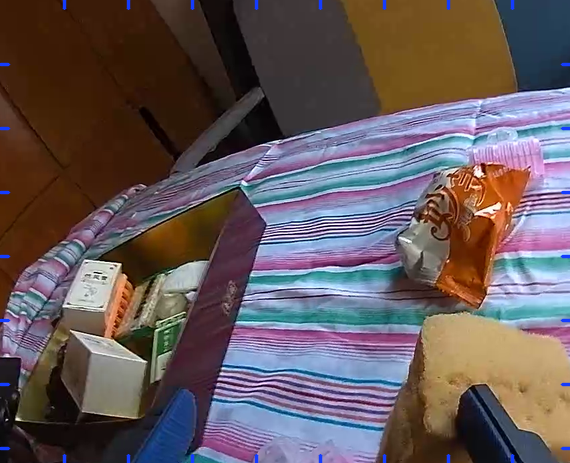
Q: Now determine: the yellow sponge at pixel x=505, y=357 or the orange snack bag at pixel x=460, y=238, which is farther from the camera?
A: orange snack bag
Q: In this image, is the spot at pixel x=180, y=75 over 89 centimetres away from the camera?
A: yes
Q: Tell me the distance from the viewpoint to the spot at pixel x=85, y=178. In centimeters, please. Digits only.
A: 127.3
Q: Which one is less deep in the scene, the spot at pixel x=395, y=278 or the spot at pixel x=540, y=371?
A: spot at pixel x=540, y=371
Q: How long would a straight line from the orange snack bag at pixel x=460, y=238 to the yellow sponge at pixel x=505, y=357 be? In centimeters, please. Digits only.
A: 13.2
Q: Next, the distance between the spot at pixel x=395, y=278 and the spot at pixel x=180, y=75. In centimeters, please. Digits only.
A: 157.7
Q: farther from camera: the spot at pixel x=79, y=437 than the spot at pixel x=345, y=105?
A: no
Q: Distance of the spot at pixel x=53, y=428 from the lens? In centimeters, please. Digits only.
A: 30.1
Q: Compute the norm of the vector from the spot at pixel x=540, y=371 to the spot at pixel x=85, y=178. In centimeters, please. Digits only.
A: 140.4
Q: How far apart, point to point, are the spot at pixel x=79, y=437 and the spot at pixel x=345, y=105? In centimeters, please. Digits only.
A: 102.9
